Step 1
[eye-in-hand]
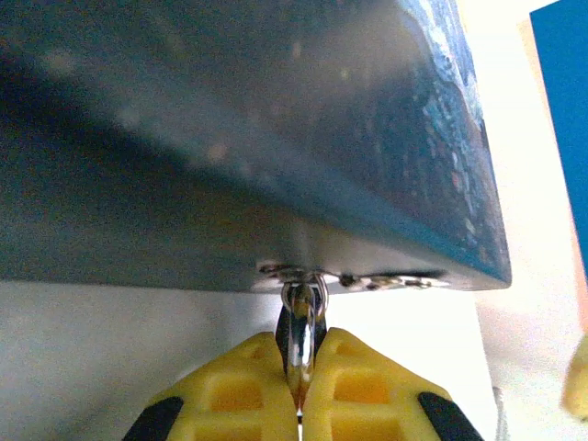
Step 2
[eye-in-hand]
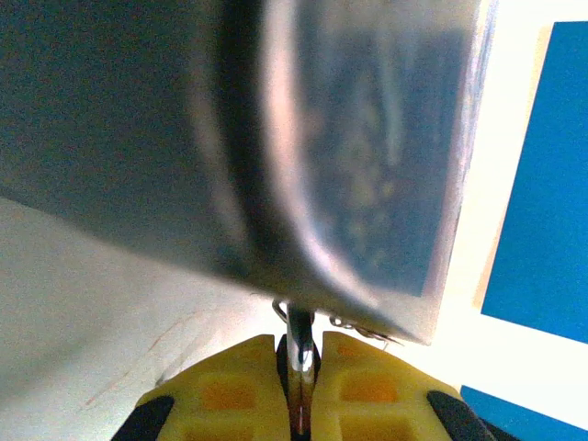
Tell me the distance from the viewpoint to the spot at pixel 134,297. Its depth is about 106 millimetres.
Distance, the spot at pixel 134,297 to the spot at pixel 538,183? Somewhere around 562 millimetres.
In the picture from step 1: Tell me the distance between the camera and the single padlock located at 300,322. I'd estimate 75 millimetres.
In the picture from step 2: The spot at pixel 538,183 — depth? Approximately 503 millimetres.
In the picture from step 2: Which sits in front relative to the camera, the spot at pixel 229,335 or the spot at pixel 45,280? Should be the spot at pixel 45,280.
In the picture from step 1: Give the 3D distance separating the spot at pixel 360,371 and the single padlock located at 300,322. approx 15 millimetres
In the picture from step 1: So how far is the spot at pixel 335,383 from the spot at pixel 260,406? They're about 15 millimetres apart.
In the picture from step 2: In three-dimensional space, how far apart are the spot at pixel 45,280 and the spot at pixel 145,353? Straight line: 45 millimetres.
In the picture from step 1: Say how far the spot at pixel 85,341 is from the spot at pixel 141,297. 16 millimetres
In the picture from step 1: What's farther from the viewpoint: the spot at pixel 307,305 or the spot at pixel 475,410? The spot at pixel 475,410 is further.
